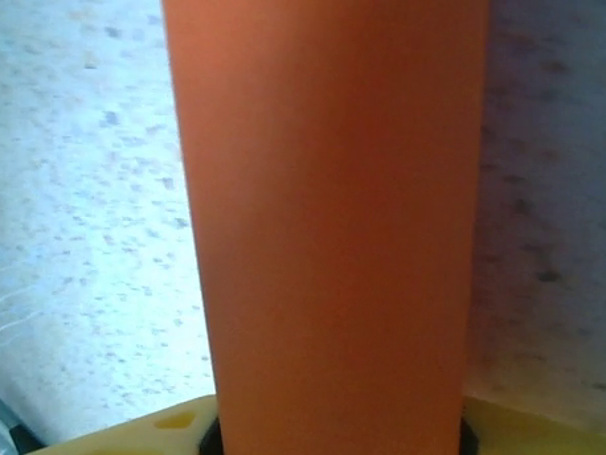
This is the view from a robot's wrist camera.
Measured from the camera, the spot at 138,122 is 6 inches away.
The depth at the spot at 277,437 is 3 inches.
In this image, the depth of the spot at 115,378 is roughly 10 inches.
Of the spot at 389,257 and the spot at 82,249, the one with the larger depth is the spot at 82,249.
The spot at 432,450 has a depth from the camera of 3 inches.
The straight-line distance between the spot at 389,257 and the spot at 432,450 is 1 inch.
